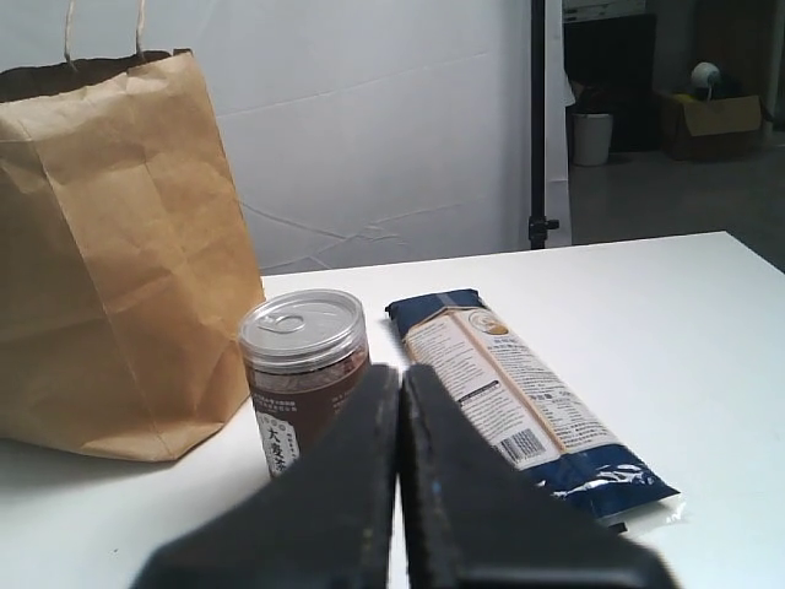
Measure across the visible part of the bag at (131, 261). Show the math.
True span ≈ 30.7 cm
Edge pixels: (131, 57), (131, 459)
Span in pixels = 459 - 57 = 402 px
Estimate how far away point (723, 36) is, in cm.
366.7
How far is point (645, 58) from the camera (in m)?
3.905
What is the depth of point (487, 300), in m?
0.626
